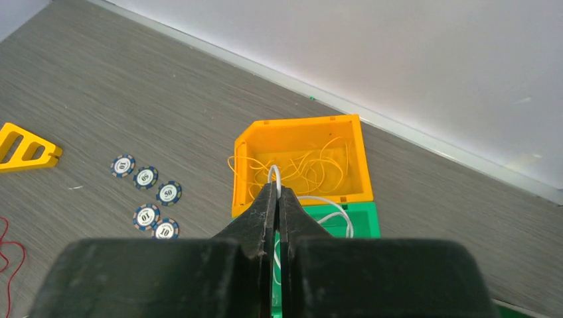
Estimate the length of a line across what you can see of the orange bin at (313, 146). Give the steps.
True size: about 18.0 cm
Edges: (234, 170), (365, 155)
Apparent size = sqrt((365 - 234)^2 + (170 - 155)^2) = 132 px
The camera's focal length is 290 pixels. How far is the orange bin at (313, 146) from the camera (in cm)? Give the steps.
Depth = focal length * true size / apparent size = 290 * 18.0 / 132 = 39.5 cm
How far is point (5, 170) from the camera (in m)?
0.477
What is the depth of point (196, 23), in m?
0.552
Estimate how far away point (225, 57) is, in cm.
55.6
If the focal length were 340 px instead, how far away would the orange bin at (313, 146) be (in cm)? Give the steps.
Depth = focal length * true size / apparent size = 340 * 18.0 / 132 = 46.4 cm
